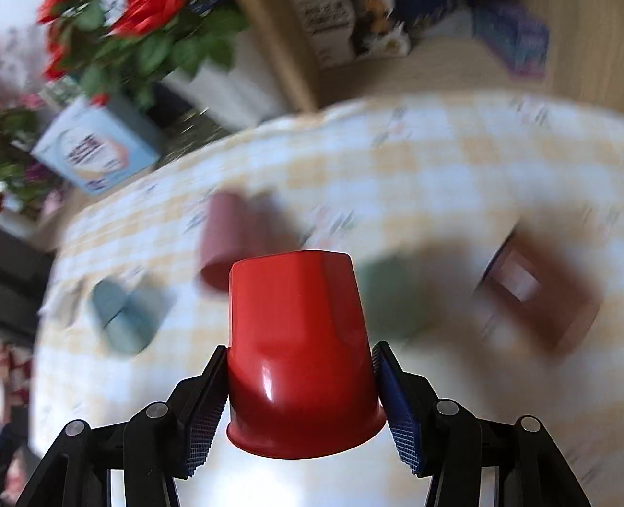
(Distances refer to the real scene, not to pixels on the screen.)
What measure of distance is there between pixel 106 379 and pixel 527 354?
1.631 feet

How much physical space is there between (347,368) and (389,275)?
0.181m

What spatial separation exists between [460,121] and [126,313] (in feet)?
1.501

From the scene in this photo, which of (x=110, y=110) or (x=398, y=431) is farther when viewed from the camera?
(x=110, y=110)

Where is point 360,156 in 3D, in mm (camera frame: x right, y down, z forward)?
(57, -115, 333)

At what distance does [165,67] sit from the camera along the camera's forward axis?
26.6cm

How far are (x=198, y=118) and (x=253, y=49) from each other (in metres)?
0.320

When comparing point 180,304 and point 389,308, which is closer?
point 389,308

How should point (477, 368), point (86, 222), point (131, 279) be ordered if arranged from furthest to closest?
point (86, 222)
point (131, 279)
point (477, 368)

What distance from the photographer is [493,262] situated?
0.182m

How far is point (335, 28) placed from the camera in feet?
1.362

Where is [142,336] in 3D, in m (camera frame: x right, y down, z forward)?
(-0.206, 0.098, 0.309)

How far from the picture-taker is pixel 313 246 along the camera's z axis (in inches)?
11.79

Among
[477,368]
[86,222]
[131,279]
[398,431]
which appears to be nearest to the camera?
[398,431]

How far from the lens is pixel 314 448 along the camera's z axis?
0.260ft

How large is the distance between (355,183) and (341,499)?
0.311 meters

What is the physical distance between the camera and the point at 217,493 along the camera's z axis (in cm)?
21.0

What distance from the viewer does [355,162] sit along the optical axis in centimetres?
33.1

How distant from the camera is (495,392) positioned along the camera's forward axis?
0.185m

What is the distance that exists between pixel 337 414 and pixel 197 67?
0.317 meters

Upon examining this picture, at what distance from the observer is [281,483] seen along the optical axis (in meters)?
0.202

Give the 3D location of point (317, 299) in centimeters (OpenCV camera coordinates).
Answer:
(0.2, 1.5, 9.6)

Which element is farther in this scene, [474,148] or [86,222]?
[86,222]
